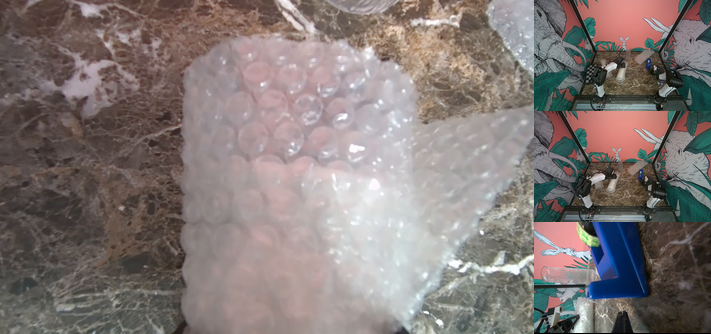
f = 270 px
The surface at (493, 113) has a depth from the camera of 0.189 m.
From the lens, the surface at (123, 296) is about 0.138 m away.
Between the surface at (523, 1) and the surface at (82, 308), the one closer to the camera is the surface at (82, 308).
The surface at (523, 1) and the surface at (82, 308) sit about 0.338 m from each other.
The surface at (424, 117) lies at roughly 0.179 m from the camera.
